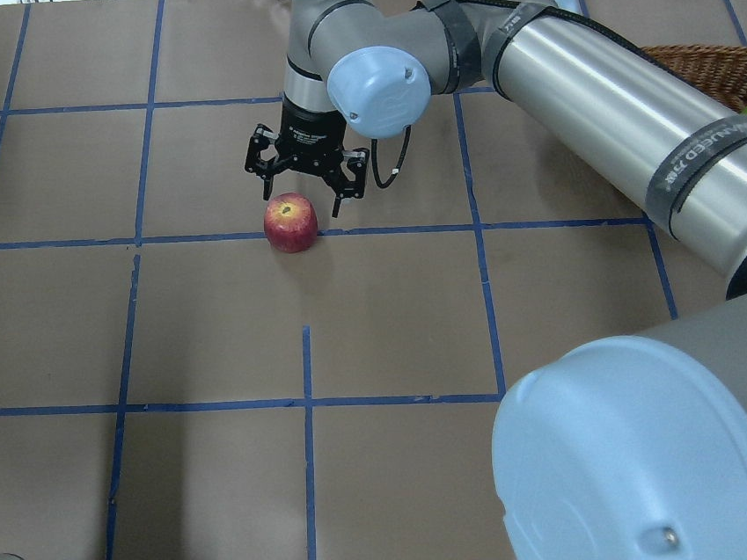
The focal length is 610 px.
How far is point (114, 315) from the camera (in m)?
0.850
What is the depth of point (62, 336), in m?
0.838
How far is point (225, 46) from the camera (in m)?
1.036
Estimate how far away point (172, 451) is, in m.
0.770
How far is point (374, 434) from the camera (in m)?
0.766
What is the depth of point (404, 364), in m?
0.800
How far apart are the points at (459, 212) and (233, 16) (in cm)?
51.9
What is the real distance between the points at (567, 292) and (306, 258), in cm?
35.5
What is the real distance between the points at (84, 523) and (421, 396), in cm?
44.1
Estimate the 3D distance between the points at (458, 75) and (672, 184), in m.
0.220
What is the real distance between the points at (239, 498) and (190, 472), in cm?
6.9
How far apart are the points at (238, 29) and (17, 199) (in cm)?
45.7
